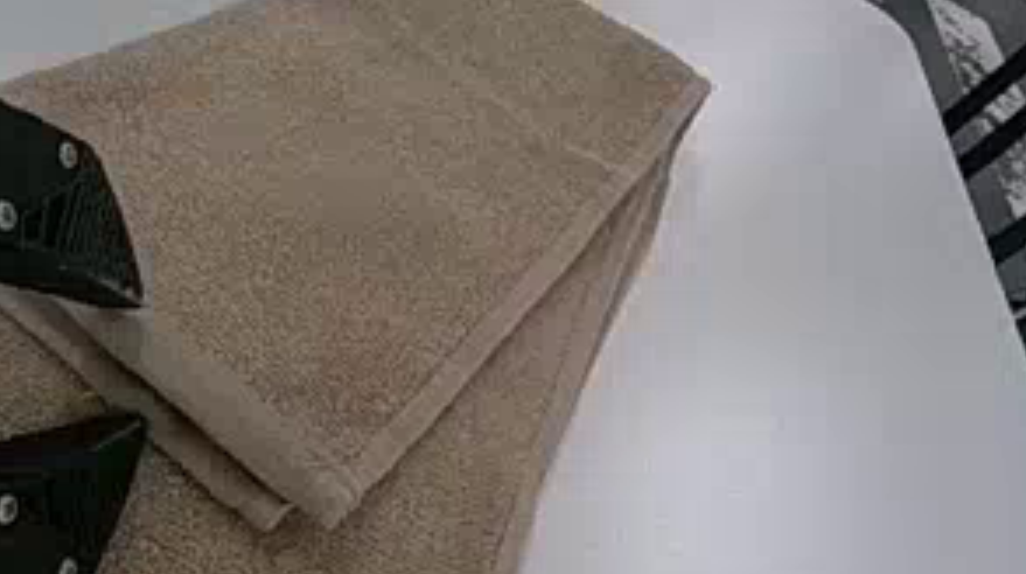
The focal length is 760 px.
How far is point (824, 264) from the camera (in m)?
0.379
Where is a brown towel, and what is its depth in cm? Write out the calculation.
Pixel: (379, 141)
Opposite edges: (177, 32), (505, 332)
Size in the image = sqrt((505 - 177)**2 + (332 - 32)**2) = 445 px
Actual size ~ 16.5 cm
Distance from the camera = focal length * actual size / size in the image = 760 * 16.5 / 445 = 28.2 cm
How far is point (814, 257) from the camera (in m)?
0.380
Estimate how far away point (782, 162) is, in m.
0.421
